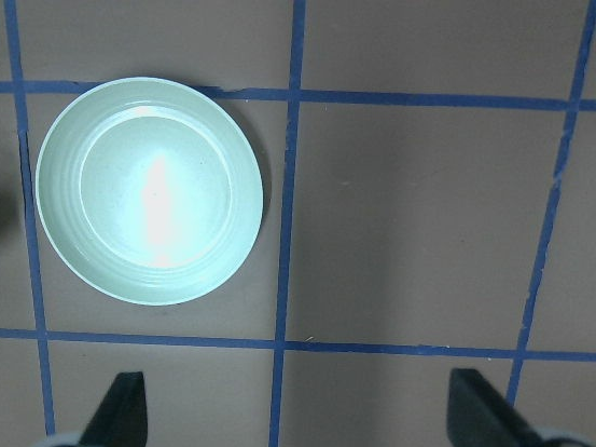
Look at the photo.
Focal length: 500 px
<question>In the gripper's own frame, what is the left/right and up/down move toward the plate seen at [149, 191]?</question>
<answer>Left by 0.117 metres and up by 0.035 metres.</answer>
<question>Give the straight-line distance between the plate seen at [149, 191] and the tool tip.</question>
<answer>Approximately 0.327 metres.</answer>
